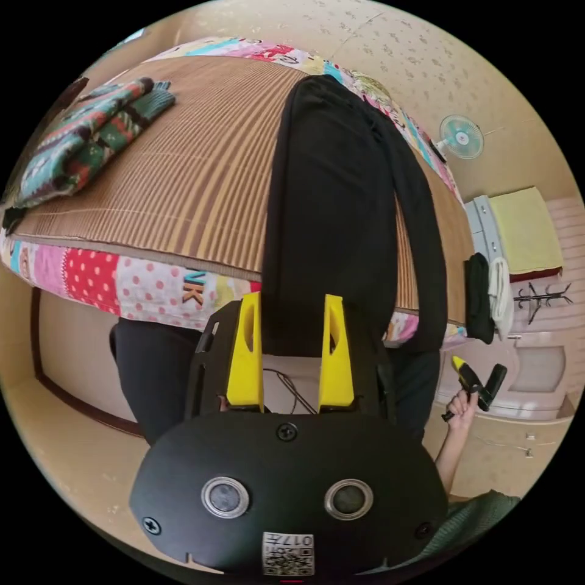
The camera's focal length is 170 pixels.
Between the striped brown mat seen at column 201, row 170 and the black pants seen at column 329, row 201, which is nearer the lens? The striped brown mat.
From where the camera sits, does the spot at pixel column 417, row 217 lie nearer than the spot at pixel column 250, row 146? No.
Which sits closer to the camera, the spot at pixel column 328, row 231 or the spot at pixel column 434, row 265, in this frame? The spot at pixel column 328, row 231.
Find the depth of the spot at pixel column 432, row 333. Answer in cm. 31.3 centimeters.
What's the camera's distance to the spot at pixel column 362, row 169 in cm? 27.8 centimeters.
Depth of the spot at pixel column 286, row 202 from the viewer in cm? 20.9 centimeters.
